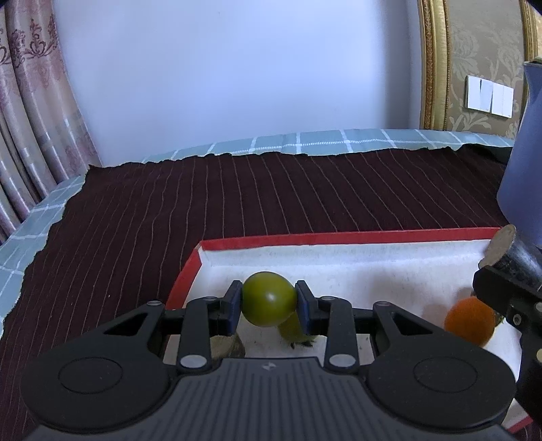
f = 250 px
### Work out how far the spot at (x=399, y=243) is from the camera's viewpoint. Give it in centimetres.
~21 centimetres.

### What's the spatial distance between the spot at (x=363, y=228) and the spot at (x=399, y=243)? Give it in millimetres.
~59 millimetres.

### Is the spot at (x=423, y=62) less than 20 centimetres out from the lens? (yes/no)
No.

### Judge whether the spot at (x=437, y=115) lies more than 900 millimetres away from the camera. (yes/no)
No.

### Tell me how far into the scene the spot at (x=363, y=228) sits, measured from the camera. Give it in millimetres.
~264 millimetres.

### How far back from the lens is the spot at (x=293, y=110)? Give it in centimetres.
~69 centimetres.

